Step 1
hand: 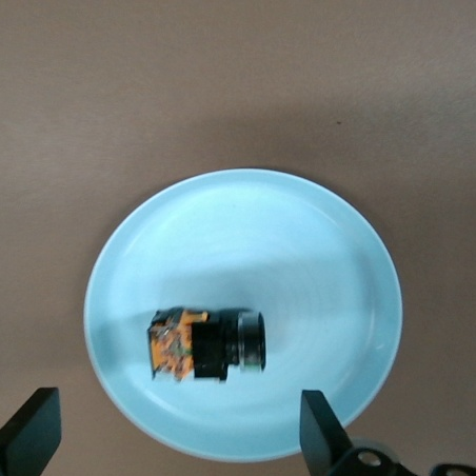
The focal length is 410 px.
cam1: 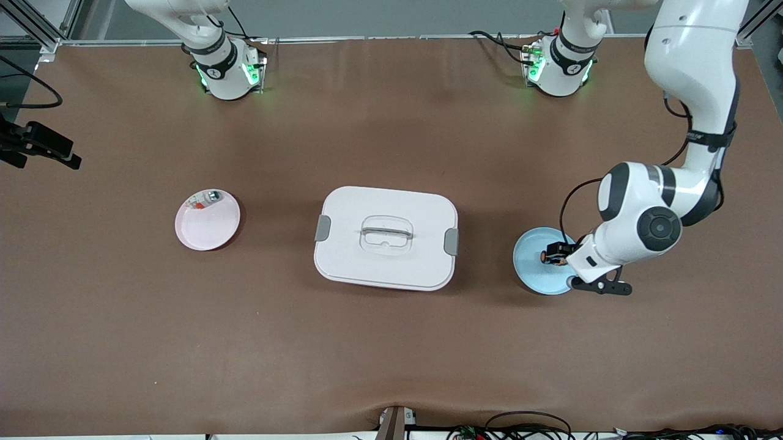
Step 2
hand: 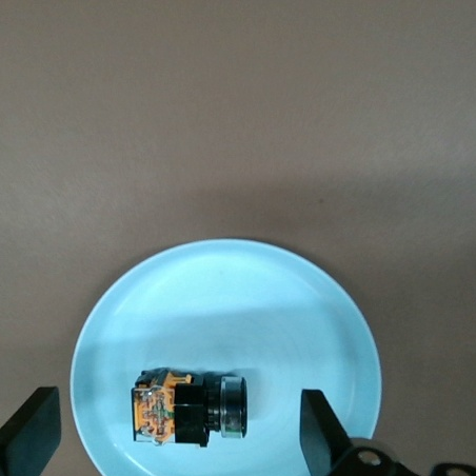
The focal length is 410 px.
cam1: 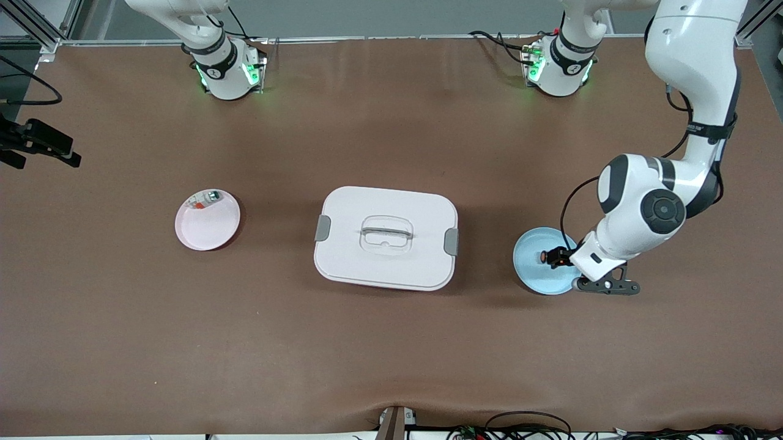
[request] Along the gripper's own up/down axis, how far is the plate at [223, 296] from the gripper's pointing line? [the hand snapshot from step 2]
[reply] Approximately 3.0 cm up.
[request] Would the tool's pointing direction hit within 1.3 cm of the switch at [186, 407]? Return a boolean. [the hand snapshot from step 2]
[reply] false
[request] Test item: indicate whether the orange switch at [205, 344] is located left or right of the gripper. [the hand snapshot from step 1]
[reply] I'd say right.
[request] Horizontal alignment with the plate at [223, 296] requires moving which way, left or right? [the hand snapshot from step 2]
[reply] I'd say right.
